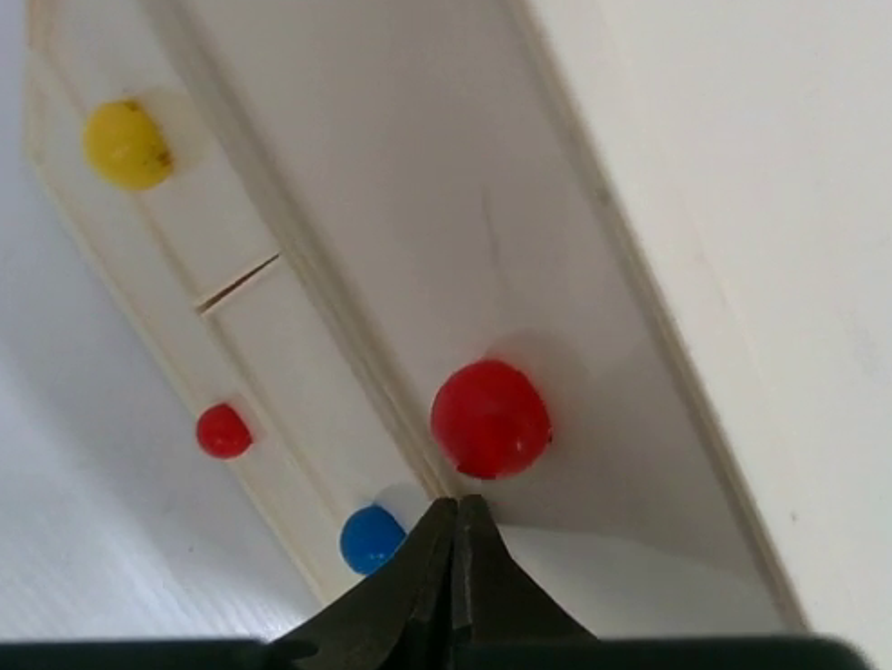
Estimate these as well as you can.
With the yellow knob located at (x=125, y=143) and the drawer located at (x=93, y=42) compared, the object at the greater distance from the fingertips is the drawer.
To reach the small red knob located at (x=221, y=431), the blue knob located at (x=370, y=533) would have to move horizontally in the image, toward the left.
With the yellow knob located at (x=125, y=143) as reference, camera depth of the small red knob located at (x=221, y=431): farther.
